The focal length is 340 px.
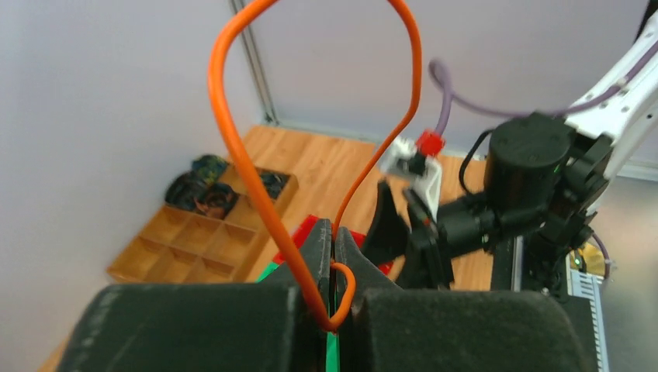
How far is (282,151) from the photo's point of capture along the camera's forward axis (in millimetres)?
921

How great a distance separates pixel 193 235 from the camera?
736 mm

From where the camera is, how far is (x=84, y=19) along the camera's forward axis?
540mm

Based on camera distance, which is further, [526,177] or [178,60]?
[178,60]

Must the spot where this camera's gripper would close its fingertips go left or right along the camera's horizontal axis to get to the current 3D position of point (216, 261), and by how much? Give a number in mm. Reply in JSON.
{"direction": "left", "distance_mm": 232}

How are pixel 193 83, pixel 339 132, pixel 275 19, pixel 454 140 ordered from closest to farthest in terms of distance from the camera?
pixel 193 83, pixel 275 19, pixel 454 140, pixel 339 132

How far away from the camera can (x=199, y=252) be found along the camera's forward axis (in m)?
0.709

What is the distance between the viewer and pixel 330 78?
90.0cm

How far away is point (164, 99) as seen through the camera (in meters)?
0.713

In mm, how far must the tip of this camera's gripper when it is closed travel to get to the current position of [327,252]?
41

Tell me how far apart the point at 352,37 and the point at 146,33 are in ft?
1.443

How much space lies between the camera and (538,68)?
27.30 inches

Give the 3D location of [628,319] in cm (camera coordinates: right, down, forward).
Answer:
(46.4, 20.6, 52.3)

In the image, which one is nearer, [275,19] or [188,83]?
[188,83]

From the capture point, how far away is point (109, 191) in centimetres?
64.1

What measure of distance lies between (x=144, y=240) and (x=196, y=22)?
498mm

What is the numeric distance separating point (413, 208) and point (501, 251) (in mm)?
432

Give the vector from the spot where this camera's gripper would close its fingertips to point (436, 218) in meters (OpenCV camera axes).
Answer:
(0.091, 0.008, 0.148)

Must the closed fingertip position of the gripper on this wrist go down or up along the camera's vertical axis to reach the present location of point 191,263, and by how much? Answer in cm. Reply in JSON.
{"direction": "down", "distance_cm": 13.4}

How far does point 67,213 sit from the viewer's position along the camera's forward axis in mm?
577

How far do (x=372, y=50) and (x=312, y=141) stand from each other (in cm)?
28.5

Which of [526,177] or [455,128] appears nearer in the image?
[526,177]

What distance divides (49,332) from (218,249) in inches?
12.38

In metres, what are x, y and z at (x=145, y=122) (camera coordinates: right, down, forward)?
(-0.390, -0.137, 0.685)

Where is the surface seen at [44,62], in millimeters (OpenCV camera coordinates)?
(-440, -193, 502)

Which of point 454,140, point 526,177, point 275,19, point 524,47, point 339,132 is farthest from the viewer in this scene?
point 339,132

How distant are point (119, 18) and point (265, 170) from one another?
15.66 inches
